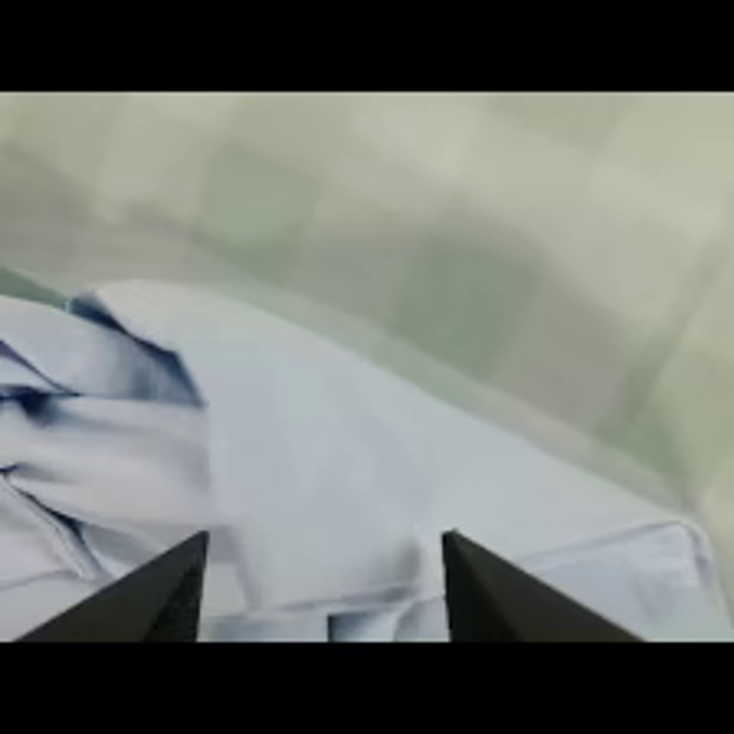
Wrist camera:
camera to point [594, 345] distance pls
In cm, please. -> 23.8cm
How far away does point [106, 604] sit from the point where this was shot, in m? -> 0.146m
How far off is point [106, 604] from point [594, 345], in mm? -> 169mm
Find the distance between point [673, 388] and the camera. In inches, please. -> 9.3in
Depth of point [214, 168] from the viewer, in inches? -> 10.2in
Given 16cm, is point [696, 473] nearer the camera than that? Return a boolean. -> false
